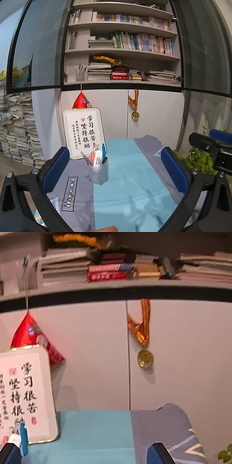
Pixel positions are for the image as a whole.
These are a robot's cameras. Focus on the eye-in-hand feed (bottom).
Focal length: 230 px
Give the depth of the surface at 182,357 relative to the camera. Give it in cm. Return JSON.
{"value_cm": 80.1}

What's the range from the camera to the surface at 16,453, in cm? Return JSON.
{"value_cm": 9.8}

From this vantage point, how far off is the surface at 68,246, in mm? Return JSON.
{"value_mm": 847}

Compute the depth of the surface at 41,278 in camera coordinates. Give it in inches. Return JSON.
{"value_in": 32.9}

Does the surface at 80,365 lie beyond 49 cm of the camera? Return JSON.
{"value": true}

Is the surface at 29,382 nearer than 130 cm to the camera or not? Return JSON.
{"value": true}

